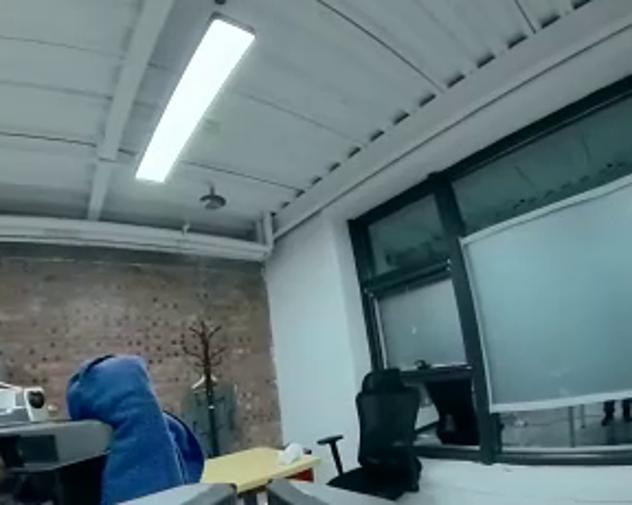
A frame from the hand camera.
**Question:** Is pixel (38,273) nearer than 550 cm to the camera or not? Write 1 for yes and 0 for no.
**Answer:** 1

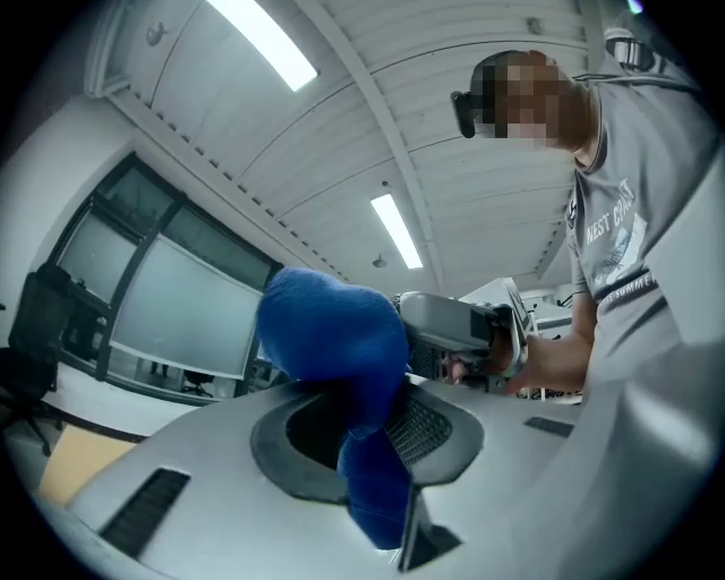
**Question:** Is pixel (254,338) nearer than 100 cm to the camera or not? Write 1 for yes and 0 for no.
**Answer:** 0

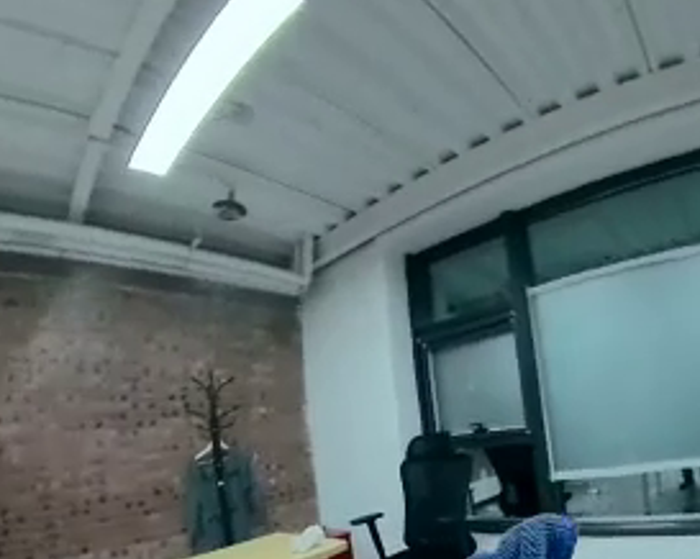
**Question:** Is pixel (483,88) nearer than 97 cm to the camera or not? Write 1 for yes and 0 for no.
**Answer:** 0

